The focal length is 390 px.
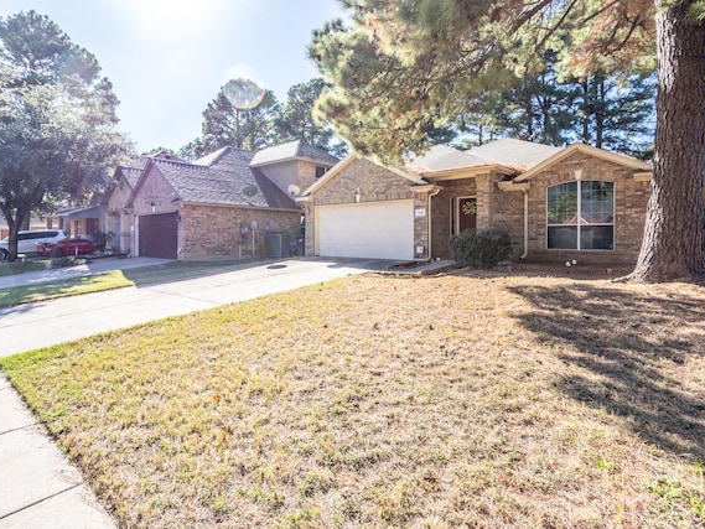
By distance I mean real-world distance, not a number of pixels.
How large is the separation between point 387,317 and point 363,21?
577 centimetres

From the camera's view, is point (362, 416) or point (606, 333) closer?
point (362, 416)

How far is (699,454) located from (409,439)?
177 centimetres

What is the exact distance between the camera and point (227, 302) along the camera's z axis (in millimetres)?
7584

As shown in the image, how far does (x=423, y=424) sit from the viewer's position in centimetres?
297

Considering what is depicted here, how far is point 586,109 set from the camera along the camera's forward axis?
2221cm

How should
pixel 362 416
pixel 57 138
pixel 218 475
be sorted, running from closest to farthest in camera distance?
pixel 218 475, pixel 362 416, pixel 57 138

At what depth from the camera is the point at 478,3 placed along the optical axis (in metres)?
6.08

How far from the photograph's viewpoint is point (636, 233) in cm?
1114

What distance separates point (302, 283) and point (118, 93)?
3695cm

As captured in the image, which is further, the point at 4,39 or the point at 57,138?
the point at 4,39

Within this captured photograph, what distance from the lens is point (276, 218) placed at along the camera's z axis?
20.0 meters

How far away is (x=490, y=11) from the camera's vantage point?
21.5ft

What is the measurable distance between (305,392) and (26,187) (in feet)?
69.2

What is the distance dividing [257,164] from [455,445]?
2131cm

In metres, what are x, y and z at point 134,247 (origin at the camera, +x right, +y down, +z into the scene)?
(-11.99, -0.96, 21.11)

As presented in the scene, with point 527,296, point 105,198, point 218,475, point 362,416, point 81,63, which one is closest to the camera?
point 218,475

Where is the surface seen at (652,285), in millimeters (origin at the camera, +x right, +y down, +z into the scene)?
(5136, 360, 6916)

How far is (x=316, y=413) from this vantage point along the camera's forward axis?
10.5 ft

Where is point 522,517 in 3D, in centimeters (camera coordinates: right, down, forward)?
(88, 131, 207)

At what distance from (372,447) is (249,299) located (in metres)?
5.55

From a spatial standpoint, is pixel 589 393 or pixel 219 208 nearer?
pixel 589 393

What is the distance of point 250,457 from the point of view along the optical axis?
267cm
